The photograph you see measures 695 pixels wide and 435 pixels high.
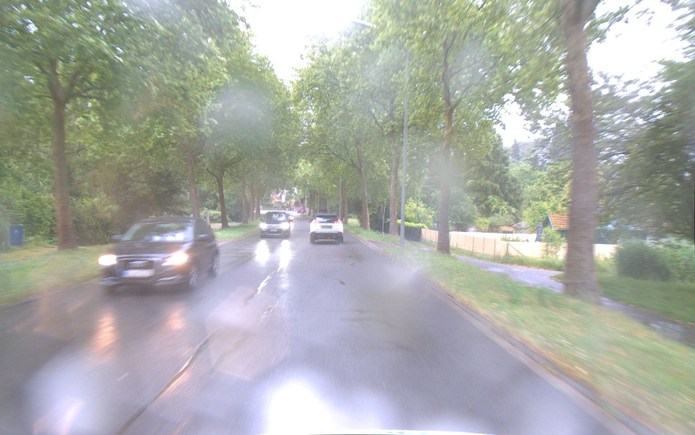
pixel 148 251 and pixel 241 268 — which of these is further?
pixel 241 268

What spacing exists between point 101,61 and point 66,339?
10.1 m

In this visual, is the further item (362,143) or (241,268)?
(362,143)

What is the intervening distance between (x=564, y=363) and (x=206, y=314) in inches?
210

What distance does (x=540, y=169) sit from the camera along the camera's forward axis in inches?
934

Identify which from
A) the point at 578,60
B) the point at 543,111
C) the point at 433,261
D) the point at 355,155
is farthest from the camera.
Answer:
the point at 355,155

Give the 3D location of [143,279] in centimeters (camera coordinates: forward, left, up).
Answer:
(1153, 414, -122)

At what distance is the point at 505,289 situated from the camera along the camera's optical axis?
10.5m

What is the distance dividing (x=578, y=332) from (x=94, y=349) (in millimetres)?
8640

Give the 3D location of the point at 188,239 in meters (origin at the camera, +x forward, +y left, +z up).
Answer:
(11.97, 3.37, -0.50)

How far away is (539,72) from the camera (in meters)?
15.1

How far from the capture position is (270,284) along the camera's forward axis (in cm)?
1276

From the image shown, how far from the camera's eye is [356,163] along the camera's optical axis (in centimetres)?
5256

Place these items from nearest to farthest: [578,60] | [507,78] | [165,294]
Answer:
[578,60] → [165,294] → [507,78]

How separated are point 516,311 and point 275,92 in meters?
34.1

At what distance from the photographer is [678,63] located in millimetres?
16532

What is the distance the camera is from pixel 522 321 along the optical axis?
26.2 feet

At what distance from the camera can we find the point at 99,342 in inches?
436

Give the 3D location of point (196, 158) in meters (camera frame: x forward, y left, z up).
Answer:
(49.39, 13.27, 4.46)

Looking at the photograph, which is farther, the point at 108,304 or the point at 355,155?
the point at 355,155

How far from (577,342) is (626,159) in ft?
46.0

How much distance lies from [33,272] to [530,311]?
34.4 feet

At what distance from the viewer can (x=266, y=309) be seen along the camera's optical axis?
945cm
